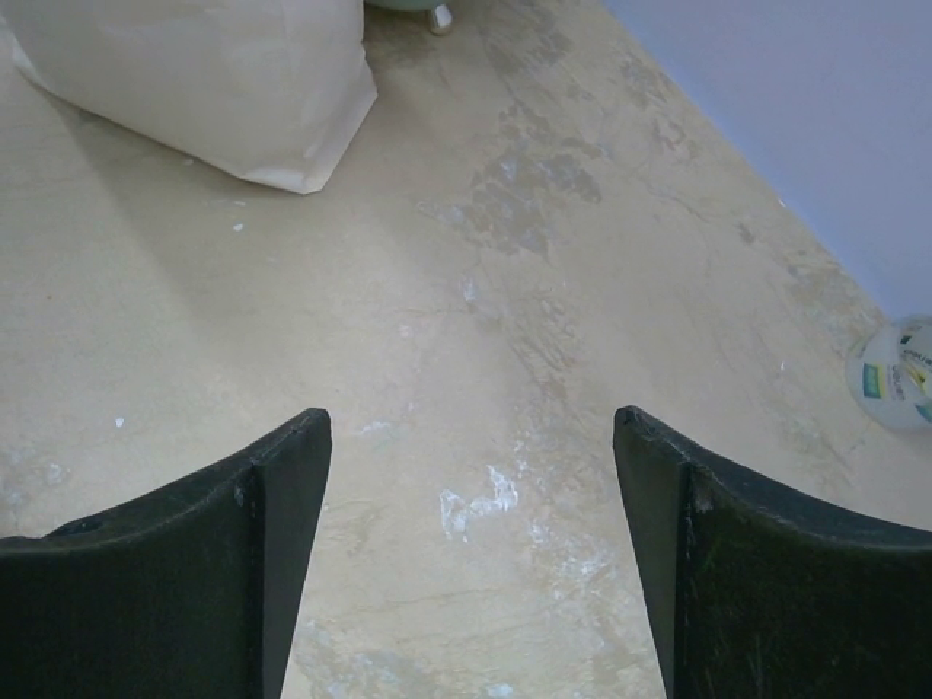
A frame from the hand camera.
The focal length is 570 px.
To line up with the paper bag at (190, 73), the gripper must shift left.
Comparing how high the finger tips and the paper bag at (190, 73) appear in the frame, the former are lower.
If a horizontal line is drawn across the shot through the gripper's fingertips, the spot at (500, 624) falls below it.
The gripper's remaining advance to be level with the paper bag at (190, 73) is 26 centimeters.
